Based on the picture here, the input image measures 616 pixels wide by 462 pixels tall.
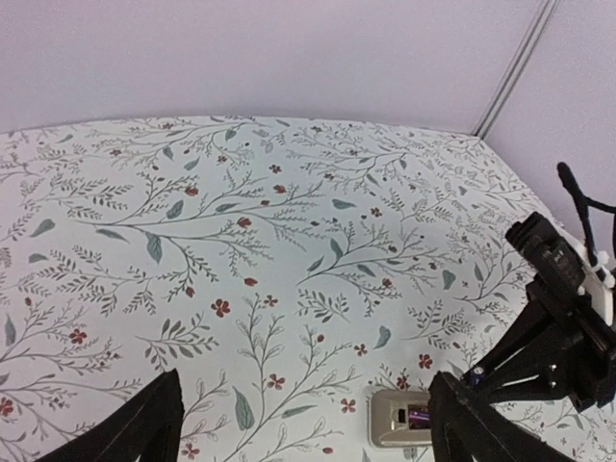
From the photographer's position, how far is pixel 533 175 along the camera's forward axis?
68.2cm

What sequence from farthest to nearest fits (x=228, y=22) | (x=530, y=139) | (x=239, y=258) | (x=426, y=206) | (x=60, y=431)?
(x=530, y=139) → (x=426, y=206) → (x=228, y=22) → (x=239, y=258) → (x=60, y=431)

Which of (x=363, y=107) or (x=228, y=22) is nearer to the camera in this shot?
(x=228, y=22)

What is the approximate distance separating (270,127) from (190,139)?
0.429 feet

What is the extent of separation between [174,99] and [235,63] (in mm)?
106

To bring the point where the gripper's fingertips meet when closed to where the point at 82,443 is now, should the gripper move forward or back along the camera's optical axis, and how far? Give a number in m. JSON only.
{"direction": "back", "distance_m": 0.043}

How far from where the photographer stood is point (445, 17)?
497mm

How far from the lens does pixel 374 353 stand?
0.28 m

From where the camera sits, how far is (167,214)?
1.068 feet

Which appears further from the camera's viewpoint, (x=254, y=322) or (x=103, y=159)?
(x=103, y=159)

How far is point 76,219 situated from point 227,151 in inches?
8.42

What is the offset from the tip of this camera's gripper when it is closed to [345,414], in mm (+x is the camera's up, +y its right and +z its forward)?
(-99, 32, 140)

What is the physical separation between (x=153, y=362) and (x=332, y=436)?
0.15 meters

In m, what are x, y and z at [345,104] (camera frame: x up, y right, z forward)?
(0.225, 0.074, 0.573)

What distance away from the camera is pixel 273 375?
0.24 meters

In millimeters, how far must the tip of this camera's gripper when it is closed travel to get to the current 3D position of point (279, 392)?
162

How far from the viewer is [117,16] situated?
31.8 cm

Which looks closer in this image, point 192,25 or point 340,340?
point 340,340

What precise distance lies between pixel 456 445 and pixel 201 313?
0.756 feet

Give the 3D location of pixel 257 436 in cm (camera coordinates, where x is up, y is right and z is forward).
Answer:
(-15.4, -3.5, 20.6)

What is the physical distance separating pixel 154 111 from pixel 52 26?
20.5 centimetres

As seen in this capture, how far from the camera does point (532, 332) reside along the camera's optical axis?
18.0 cm

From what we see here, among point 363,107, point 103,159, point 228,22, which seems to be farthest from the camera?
point 363,107

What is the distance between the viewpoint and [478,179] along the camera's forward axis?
57.9 centimetres

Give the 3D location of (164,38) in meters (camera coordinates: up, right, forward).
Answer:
(0.257, -0.192, 0.369)

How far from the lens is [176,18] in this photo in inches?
14.01

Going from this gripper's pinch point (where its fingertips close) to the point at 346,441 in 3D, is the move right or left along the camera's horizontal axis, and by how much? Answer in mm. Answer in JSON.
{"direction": "right", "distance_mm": 32}
